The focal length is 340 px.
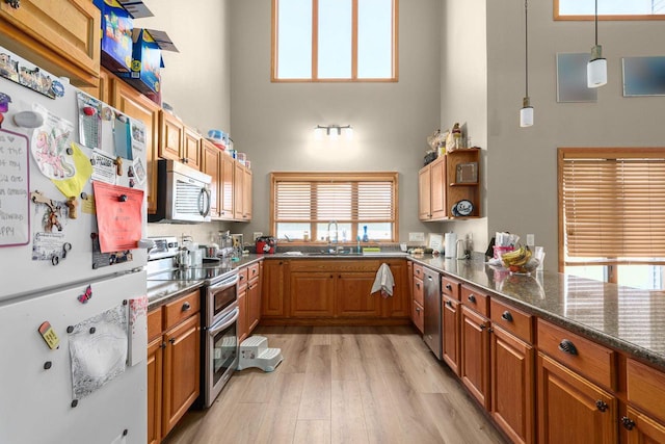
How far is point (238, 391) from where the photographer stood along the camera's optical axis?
2.57 m

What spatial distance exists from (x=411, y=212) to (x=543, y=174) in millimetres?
1886

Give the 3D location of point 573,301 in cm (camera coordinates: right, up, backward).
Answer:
(113, -37, -160)

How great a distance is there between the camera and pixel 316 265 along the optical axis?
14.2 ft

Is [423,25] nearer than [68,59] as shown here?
No

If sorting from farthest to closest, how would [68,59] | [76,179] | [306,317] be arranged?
[306,317] > [68,59] > [76,179]

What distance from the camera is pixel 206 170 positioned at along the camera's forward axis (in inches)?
127

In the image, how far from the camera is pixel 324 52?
5176mm

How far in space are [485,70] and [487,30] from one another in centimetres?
40

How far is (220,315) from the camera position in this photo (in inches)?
98.0

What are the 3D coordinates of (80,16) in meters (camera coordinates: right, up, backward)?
(-0.91, 0.74, -1.23)

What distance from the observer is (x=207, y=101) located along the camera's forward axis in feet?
13.7

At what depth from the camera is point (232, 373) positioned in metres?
2.82

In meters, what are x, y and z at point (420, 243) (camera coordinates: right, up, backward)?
(1.28, -0.32, -4.98)

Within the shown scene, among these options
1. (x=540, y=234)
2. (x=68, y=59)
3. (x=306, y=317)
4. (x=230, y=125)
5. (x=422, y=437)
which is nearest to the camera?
(x=68, y=59)

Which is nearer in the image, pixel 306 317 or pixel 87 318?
pixel 87 318

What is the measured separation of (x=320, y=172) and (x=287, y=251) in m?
1.26

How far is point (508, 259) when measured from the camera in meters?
2.51

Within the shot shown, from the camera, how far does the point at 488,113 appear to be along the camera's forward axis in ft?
11.3

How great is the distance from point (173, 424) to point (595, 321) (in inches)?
81.5

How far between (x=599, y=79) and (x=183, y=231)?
142 inches

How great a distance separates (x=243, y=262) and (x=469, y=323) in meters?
2.23

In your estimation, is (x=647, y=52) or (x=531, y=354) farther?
(x=647, y=52)
